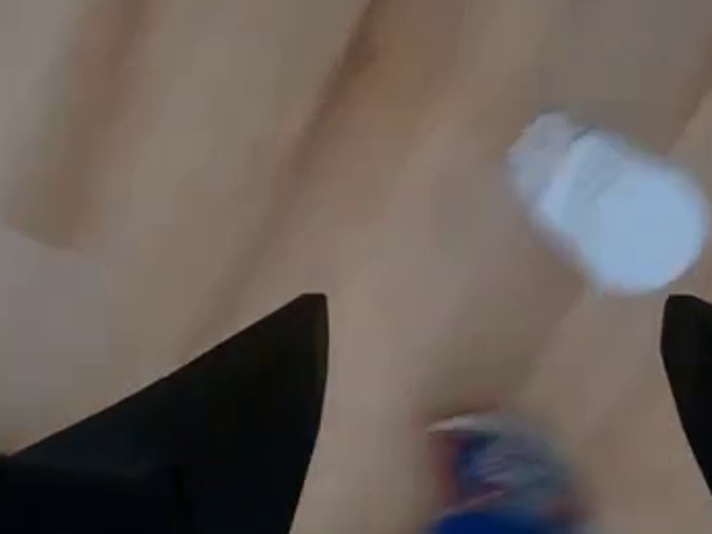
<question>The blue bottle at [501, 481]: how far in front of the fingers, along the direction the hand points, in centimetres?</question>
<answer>11.9</answer>
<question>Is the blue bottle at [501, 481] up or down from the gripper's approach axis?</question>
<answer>down</answer>
